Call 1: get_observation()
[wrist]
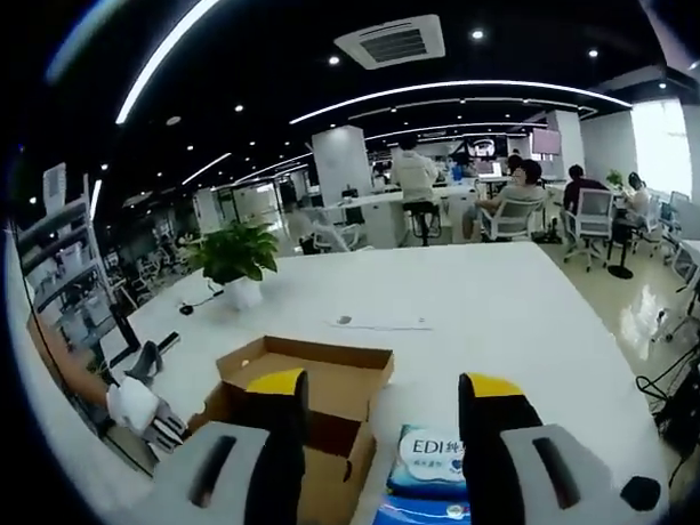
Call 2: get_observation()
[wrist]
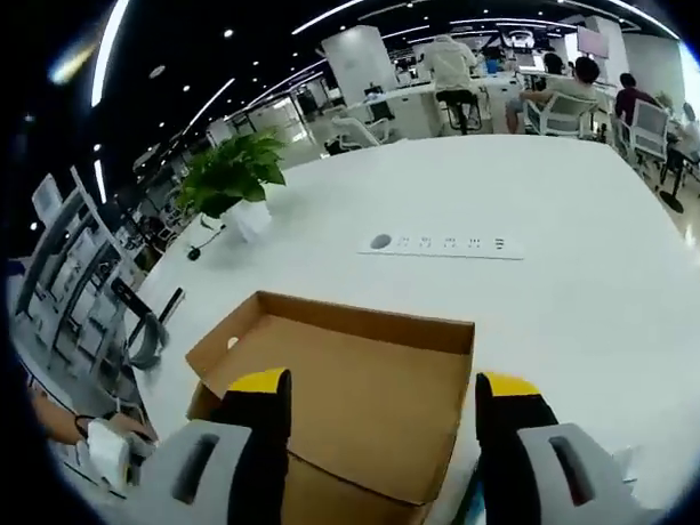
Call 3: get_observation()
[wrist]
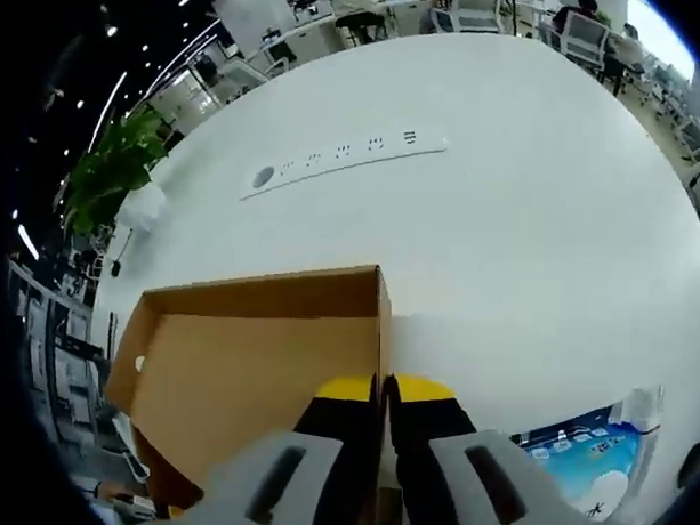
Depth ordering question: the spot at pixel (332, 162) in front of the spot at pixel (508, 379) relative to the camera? No
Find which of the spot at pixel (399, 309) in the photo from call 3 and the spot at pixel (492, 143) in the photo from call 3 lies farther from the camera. The spot at pixel (492, 143) in the photo from call 3
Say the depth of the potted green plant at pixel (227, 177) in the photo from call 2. Approx. 55 centimetres
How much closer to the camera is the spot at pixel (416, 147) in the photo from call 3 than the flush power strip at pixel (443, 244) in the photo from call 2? 14 centimetres
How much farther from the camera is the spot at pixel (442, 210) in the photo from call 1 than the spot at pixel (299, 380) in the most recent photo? 278 centimetres
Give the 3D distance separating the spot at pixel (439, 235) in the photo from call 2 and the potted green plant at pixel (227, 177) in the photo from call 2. Approx. 53 centimetres
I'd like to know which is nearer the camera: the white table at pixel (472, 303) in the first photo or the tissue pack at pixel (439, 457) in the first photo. The tissue pack
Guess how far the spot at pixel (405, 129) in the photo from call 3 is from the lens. Approx. 26 centimetres
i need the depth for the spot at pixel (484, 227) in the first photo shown Approx. 228 centimetres
